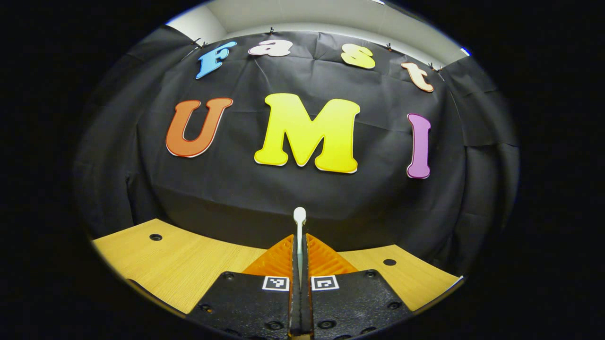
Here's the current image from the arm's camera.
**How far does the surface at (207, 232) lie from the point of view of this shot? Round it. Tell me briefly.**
Its depth is about 41 centimetres.

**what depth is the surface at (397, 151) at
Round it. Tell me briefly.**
47 centimetres from the camera.

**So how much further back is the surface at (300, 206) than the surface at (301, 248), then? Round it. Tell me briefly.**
Roughly 32 centimetres.

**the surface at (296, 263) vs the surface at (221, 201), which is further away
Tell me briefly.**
the surface at (221, 201)

